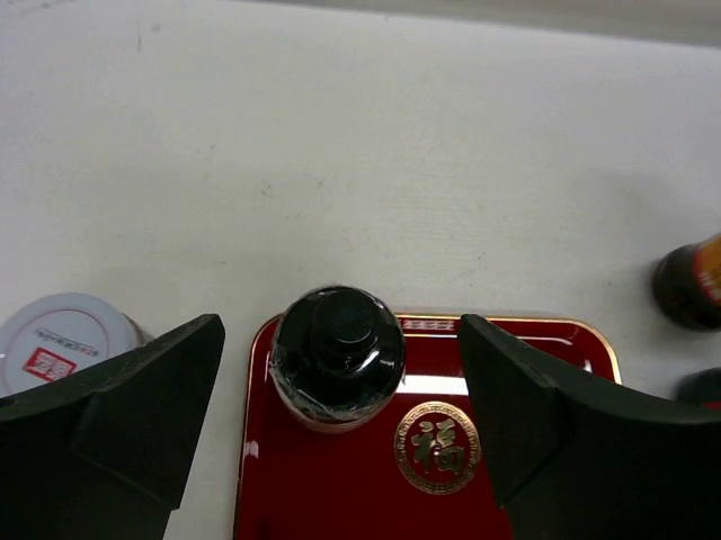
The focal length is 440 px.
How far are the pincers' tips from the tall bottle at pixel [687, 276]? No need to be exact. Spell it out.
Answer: Twenty-eight centimetres
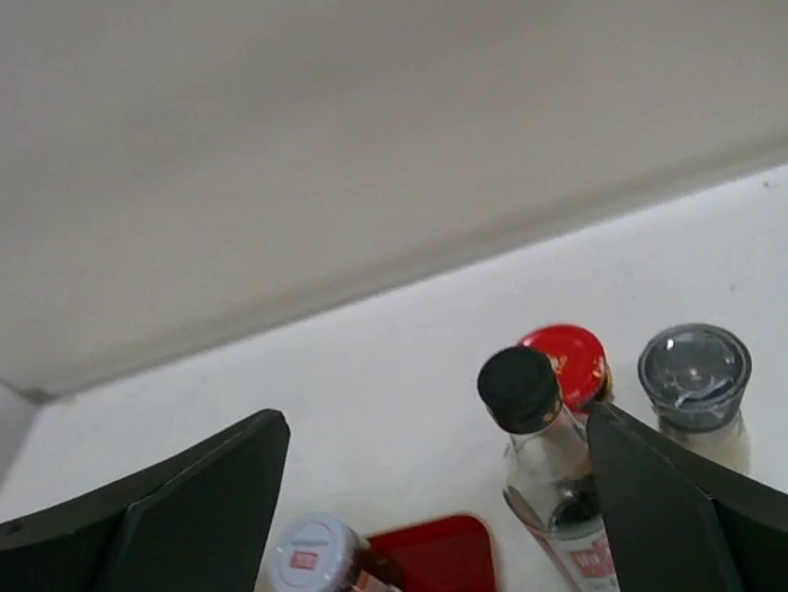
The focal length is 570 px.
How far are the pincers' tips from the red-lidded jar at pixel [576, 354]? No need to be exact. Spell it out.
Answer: Twenty-three centimetres
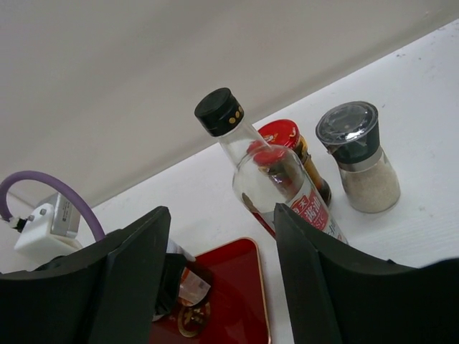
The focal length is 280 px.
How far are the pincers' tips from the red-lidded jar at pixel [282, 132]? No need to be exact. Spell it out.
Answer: Twenty centimetres
